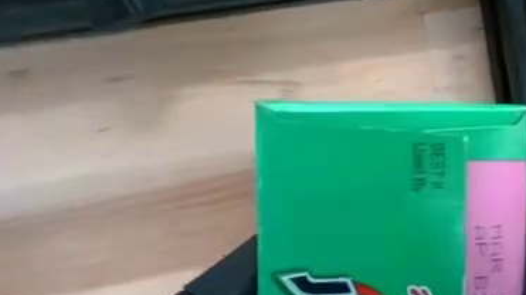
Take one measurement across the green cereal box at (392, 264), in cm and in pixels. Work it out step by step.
True size ≈ 4.0 cm
Edge pixels: (258, 264), (523, 264)
Size in pixels = 523 − 258 = 265 px
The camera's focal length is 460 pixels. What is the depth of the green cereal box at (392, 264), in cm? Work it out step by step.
Distance = focal length × true size ÷ size in pixels = 460 × 4.0 ÷ 265 = 6.9 cm
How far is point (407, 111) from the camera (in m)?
0.07
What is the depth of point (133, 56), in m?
0.18
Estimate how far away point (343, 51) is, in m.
0.18
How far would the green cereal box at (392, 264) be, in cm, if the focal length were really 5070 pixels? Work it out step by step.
Distance = focal length × true size ÷ size in pixels = 5070 × 4.0 ÷ 265 = 76.5 cm
